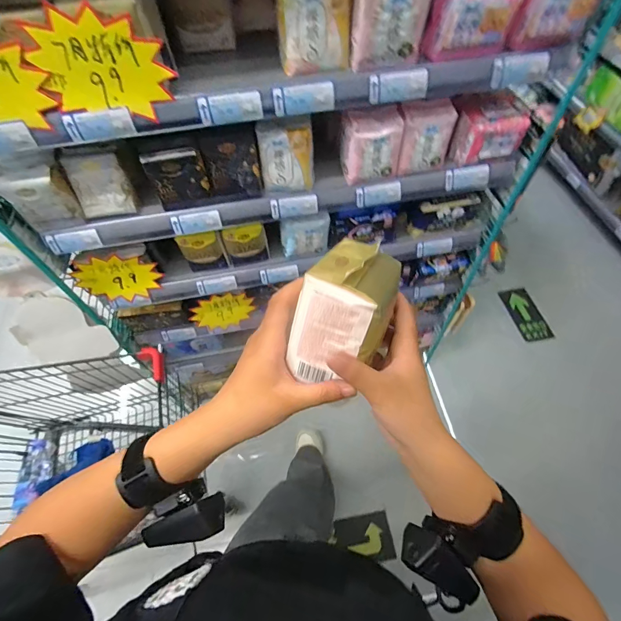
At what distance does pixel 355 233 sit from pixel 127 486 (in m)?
0.67

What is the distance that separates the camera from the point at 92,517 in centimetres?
30.2

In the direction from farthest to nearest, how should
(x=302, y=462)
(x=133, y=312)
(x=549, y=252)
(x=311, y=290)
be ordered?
(x=549, y=252) → (x=302, y=462) → (x=133, y=312) → (x=311, y=290)

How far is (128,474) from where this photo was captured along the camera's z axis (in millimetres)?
281

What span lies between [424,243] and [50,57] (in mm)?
779

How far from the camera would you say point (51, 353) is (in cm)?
84.9

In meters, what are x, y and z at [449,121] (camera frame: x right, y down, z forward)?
(0.255, -0.347, 0.642)

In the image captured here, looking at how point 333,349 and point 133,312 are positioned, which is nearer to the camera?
point 333,349

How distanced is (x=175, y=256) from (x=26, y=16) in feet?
1.52

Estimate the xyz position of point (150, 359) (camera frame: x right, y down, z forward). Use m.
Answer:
(-0.340, 0.104, 0.747)

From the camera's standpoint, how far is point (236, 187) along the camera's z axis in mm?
653

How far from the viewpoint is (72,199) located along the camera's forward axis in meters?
0.62

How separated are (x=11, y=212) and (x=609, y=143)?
2465 millimetres

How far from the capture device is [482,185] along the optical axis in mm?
742

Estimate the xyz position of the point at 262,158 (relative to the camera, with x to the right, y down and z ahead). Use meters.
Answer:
(-0.088, -0.278, 0.639)

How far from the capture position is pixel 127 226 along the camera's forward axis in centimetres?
66.9

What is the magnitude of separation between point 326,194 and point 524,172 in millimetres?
416

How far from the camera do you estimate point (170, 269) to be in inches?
32.92

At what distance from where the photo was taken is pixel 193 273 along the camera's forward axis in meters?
0.83

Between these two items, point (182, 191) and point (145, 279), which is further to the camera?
point (145, 279)

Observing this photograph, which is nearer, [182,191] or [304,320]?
[304,320]

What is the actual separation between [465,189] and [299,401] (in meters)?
0.67

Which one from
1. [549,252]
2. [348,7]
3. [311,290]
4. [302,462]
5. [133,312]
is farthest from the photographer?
[549,252]
